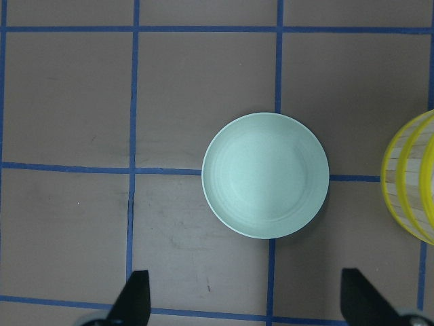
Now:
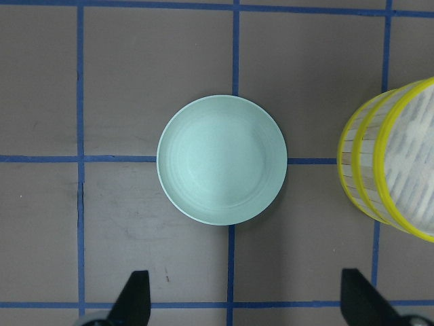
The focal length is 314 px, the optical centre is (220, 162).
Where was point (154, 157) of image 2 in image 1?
[199, 170]
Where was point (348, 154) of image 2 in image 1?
[392, 172]
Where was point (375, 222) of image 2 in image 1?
[421, 243]
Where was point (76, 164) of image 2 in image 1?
[128, 175]
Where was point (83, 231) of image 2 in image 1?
[131, 239]
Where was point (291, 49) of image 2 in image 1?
[334, 68]
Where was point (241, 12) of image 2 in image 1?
[283, 34]
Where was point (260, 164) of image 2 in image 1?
[302, 180]
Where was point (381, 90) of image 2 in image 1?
[427, 108]
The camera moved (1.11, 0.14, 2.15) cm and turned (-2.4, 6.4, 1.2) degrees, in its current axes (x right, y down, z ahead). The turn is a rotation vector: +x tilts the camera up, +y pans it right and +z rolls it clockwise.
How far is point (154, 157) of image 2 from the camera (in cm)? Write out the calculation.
In image 1: (199, 170)
Lens distortion: small
With the camera's turn undone = (199, 170) rotated by (2.4, -6.4, -1.2) degrees = (163, 158)
Shift in x = 163 - 154 = 9 px, too small to triangulate
Depth ~ 50.2 cm
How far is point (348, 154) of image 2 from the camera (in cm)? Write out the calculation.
In image 1: (392, 172)
Lens distortion: small
With the camera's turn undone = (392, 172) rotated by (2.4, -6.4, -1.2) degrees = (349, 156)
Shift in y = 156 - 154 = 2 px, too small to triangulate
Depth ~ 46.8 cm
